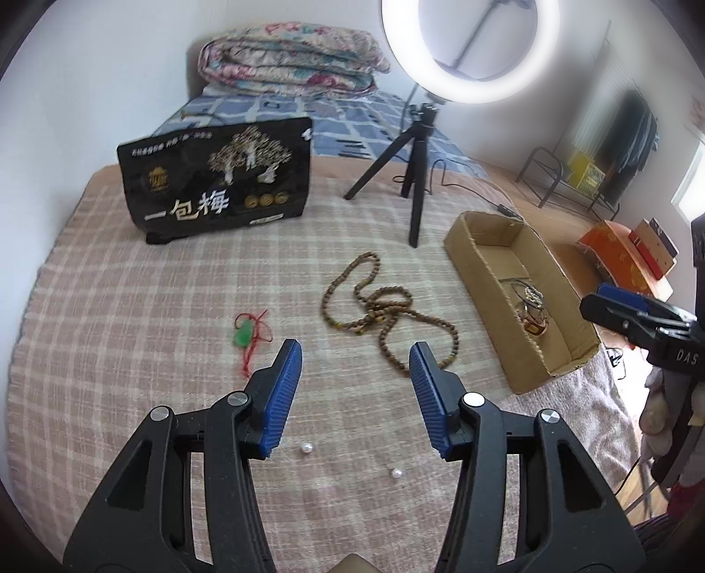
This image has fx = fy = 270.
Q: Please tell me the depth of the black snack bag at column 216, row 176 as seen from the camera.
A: I'd say 0.27 m.
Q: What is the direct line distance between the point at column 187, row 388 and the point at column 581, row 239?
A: 1.99 m
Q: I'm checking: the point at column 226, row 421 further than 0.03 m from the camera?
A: Yes.
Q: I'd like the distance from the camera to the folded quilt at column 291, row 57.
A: 0.75 m, roughly.
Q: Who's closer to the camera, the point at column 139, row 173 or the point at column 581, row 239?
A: Going with the point at column 139, row 173.
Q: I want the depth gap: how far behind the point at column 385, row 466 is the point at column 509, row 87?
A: Something like 0.06 m.
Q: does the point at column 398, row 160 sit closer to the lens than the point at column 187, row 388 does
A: No.
